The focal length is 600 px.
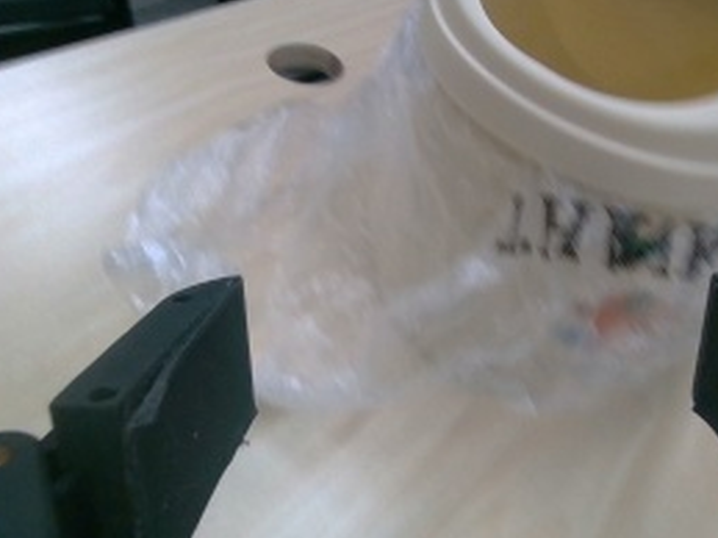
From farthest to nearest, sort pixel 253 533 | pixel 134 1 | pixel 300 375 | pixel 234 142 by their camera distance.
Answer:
pixel 134 1 → pixel 234 142 → pixel 300 375 → pixel 253 533

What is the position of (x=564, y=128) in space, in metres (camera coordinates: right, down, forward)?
(0.054, -0.037, 0.154)

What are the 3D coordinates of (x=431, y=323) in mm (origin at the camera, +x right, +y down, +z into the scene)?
(24, 18, 198)

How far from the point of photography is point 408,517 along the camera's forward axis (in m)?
0.213

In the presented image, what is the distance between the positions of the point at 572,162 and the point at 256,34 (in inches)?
12.30

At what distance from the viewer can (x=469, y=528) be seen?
21.3cm

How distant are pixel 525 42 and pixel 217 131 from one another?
0.181 metres

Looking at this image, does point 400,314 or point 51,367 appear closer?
point 400,314

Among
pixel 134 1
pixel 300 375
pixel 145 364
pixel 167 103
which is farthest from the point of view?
pixel 134 1

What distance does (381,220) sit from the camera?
0.776 feet

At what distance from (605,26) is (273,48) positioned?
0.836 feet

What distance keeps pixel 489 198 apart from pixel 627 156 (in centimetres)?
4.2

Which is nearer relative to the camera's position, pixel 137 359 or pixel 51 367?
pixel 137 359

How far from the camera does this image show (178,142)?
12.93 inches

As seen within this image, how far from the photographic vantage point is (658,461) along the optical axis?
0.785 ft

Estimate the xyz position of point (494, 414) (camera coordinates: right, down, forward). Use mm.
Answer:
(57, 60, 245)

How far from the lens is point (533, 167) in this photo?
165 mm

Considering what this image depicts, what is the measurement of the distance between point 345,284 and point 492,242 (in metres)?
0.087

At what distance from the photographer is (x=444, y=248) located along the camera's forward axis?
0.656ft

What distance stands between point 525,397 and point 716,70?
11.9 centimetres

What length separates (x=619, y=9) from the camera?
0.629 feet

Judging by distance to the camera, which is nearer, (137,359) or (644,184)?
(137,359)

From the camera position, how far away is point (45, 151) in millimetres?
310
